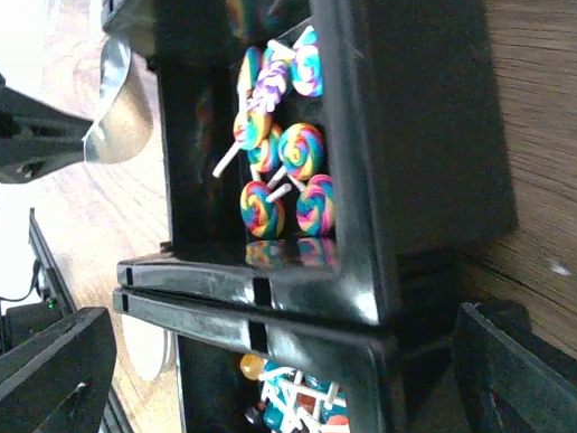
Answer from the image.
[request] What's the lateral misalignment of the rainbow lollipop at 252,124 relative to the jaws? Reply in plain English.
[reply] Should be 1.4 centimeters left.
[request] What's the lateral misalignment of the black divided tray at 406,113 relative to the jaws? Reply in plain English.
[reply] Should be 2.8 centimeters right.
[request] in the cam frame, jaws up or down toward the black divided tray at 406,113
Reply in plain English.
[reply] Camera frame says up.
[request] In the wrist camera, up or down from the end effector centerline, how far is the rainbow lollipop at 252,124? Reply in plain English.
[reply] 0.6 centimeters up.
